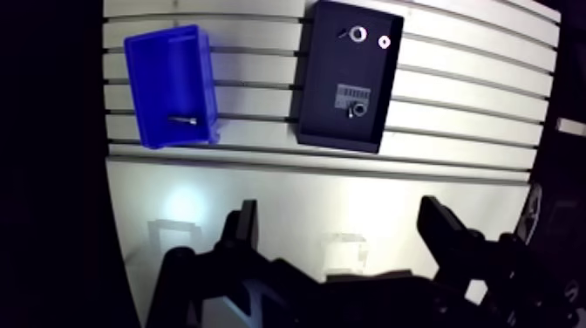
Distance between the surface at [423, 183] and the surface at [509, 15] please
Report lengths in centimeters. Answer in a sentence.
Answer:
The estimated distance from the surface at [509, 15] to the surface at [423, 183] is 33.7 centimetres.
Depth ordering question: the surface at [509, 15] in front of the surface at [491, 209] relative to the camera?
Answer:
Yes.
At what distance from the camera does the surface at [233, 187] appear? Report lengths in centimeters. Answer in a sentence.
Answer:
From the viewpoint of this photo, the surface at [233, 187] is 52.7 centimetres away.
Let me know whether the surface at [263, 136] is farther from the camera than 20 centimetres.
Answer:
Yes.
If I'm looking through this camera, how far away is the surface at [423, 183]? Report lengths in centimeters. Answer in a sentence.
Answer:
The distance between the camera and the surface at [423, 183] comes out to 52.8 centimetres.
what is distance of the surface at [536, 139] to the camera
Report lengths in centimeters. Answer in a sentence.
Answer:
The surface at [536, 139] appears at a camera distance of 50.9 centimetres.
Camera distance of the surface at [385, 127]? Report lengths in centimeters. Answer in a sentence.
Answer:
From the lens, the surface at [385, 127] is about 50.8 centimetres away.
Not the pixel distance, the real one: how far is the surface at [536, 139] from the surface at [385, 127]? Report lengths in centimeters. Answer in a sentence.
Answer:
Going straight from the surface at [536, 139] to the surface at [385, 127] covers 33.2 centimetres.
